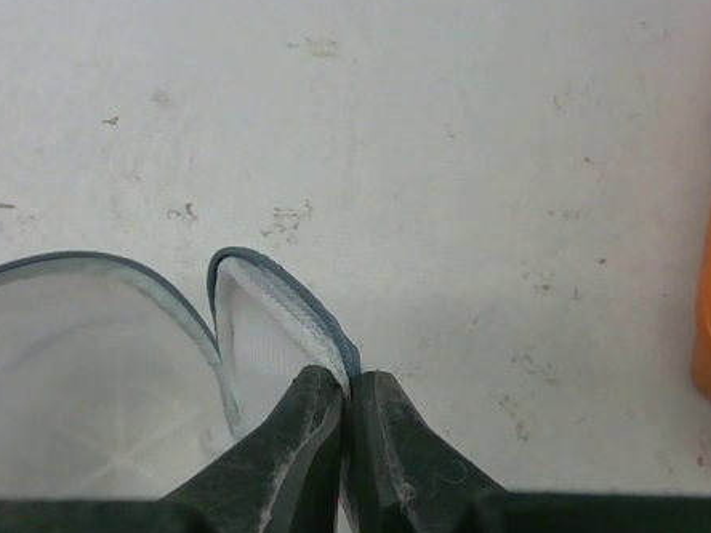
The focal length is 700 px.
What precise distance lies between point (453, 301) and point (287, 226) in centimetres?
11.9

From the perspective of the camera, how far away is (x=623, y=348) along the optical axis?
1.362 feet

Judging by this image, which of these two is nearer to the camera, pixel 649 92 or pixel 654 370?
pixel 654 370

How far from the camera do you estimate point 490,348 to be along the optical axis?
41.8 cm

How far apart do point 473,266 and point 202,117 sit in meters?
0.22

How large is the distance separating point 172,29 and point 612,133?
328 millimetres

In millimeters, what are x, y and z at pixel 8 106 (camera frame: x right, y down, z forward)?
(-250, -115, 504)

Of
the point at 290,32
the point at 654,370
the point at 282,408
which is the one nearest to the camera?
the point at 282,408

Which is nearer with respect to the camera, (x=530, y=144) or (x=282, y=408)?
(x=282, y=408)

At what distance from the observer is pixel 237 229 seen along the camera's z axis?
458 millimetres

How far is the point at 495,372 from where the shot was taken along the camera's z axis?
0.41m

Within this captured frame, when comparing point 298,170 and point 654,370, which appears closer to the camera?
point 654,370

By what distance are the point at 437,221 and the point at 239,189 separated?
134 millimetres

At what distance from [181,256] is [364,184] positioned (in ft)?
0.42

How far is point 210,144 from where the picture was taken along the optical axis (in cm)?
48.4

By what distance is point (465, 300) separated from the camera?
1.415ft

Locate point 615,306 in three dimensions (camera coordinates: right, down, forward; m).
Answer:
(0.160, 0.025, 0.425)

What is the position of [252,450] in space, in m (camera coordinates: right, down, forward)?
(-0.014, 0.025, 0.094)

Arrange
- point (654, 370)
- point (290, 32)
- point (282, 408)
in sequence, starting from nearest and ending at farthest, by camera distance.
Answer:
1. point (282, 408)
2. point (654, 370)
3. point (290, 32)

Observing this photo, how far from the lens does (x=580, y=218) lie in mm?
451

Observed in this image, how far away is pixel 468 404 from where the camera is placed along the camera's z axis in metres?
0.41

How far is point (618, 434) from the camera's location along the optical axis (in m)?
0.39

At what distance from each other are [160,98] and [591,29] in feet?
1.04
